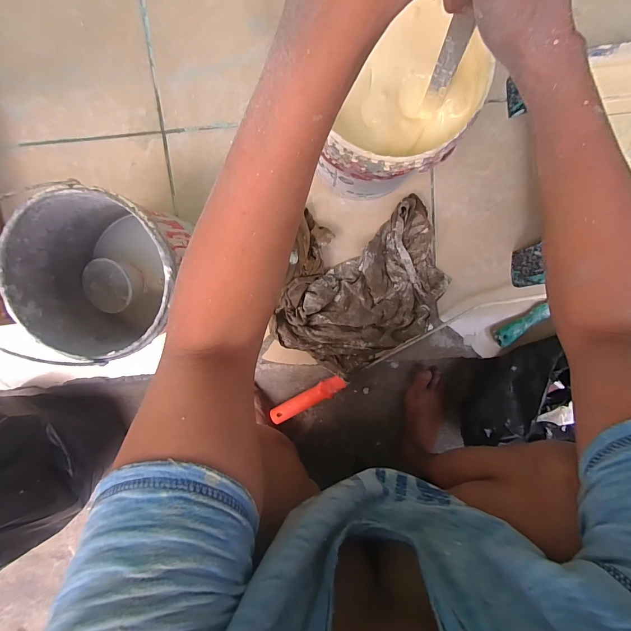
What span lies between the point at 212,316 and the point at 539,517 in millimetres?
274

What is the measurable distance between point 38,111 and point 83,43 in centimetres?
11.7

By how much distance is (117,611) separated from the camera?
13.7cm

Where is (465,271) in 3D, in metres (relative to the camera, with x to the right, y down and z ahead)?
(0.246, -0.072, 0.515)

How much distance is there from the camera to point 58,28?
452 millimetres

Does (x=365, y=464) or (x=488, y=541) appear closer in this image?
(x=488, y=541)

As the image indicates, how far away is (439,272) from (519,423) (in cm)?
26.6

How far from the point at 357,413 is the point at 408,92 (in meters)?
0.510

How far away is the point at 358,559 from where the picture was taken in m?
0.282

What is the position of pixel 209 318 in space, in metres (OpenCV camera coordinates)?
(-0.067, 0.002, 0.197)

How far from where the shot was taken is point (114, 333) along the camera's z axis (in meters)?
0.408

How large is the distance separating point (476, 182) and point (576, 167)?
0.314 meters

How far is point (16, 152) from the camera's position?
473mm

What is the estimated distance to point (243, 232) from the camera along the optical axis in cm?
17.1

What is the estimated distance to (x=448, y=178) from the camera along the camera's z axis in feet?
1.608

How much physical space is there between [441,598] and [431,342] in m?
0.373

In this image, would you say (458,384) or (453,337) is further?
(458,384)

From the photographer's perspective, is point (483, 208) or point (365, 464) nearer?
point (483, 208)

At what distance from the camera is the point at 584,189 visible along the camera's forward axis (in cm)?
21.5

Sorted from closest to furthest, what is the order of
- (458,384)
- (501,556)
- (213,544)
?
(213,544) → (501,556) → (458,384)

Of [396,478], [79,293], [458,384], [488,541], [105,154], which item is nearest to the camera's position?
[488,541]

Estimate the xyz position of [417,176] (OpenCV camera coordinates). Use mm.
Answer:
(157, -213, 483)

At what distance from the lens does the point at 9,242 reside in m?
0.316
